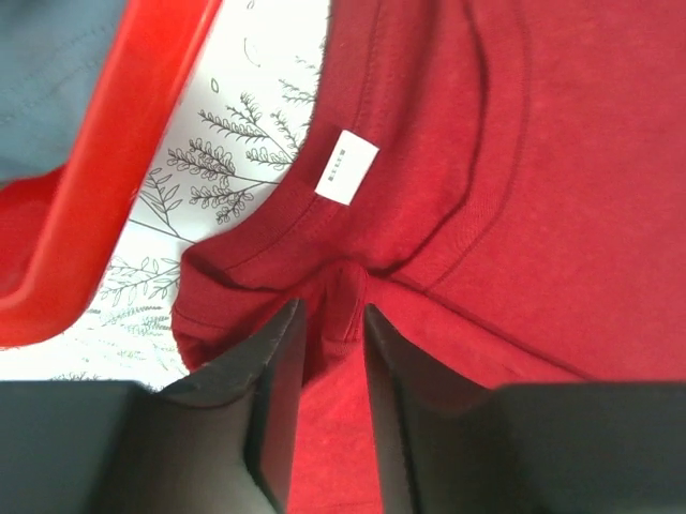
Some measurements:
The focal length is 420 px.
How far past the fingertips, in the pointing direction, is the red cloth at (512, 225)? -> 5.8 centimeters.
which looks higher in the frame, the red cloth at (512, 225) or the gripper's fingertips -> The red cloth at (512, 225).
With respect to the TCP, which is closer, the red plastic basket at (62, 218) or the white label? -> The white label.
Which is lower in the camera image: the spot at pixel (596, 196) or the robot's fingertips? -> The robot's fingertips.
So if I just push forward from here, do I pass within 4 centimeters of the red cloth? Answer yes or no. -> No.
